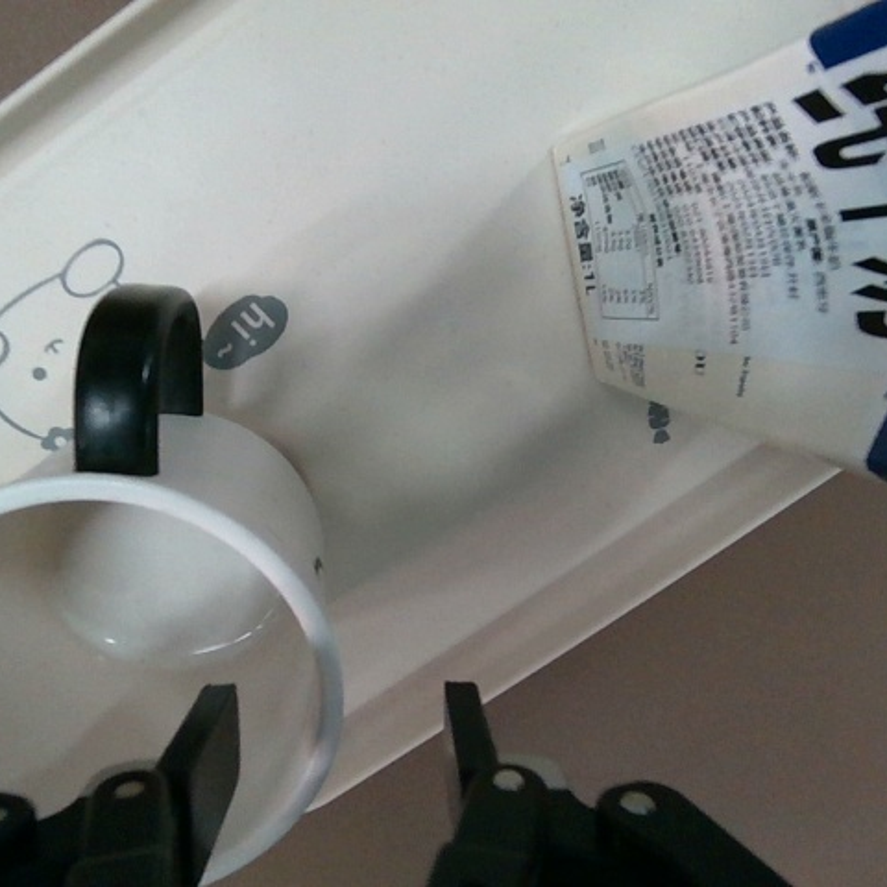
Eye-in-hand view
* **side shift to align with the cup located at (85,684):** Left: 72 millimetres
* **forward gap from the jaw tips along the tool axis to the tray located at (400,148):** 48 millimetres
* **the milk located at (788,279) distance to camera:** 129 millimetres
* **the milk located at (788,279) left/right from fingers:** Right: 83 millimetres
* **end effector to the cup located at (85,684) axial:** 30 millimetres
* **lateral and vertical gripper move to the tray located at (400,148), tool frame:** Right: 14 millimetres, up: 143 millimetres
